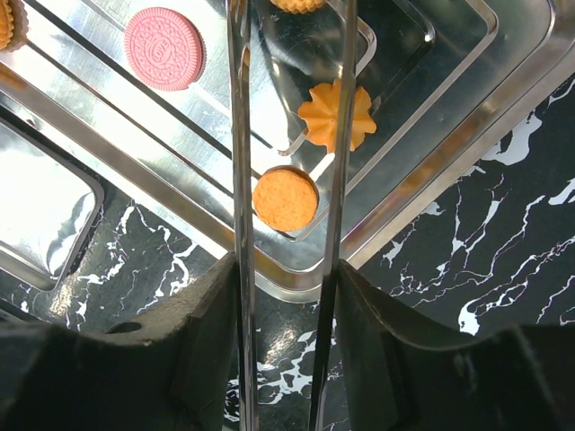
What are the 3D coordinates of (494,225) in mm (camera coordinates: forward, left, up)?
(232, -135, -4)

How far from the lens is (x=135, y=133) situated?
0.758ft

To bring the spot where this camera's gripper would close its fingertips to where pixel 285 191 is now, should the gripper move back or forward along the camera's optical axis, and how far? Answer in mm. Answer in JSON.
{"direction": "forward", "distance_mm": 79}

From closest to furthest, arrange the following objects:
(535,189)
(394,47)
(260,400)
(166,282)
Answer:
(394,47) < (535,189) < (166,282) < (260,400)

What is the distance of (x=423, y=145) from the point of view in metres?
0.21

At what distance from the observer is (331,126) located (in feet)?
0.66

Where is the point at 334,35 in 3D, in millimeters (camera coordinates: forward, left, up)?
(194, -24, 102)

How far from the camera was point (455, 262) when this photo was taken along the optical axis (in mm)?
247

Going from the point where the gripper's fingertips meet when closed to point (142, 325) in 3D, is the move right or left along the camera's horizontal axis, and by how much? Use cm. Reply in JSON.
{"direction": "left", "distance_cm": 3.1}

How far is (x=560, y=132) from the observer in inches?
7.99

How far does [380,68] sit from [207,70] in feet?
0.33

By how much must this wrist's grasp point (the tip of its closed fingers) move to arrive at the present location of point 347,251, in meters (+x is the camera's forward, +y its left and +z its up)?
(0.095, -0.041, -0.003)

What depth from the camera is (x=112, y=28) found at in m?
0.20

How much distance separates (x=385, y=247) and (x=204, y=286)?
16.9 cm

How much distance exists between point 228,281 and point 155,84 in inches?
5.93

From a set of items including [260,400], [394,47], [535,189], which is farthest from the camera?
[260,400]

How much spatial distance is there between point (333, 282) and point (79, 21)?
0.695ft

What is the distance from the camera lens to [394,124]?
0.21 meters

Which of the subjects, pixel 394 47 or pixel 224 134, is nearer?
pixel 394 47

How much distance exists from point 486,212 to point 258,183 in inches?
5.91

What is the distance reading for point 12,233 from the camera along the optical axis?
0.914ft

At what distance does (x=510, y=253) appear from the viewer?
239mm

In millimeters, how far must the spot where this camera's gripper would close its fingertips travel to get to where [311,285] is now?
113

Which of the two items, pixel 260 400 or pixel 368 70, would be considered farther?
pixel 260 400

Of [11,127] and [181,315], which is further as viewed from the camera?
[11,127]

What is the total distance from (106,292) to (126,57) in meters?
0.19

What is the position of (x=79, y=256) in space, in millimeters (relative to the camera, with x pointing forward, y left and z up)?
(283, 172, -30)
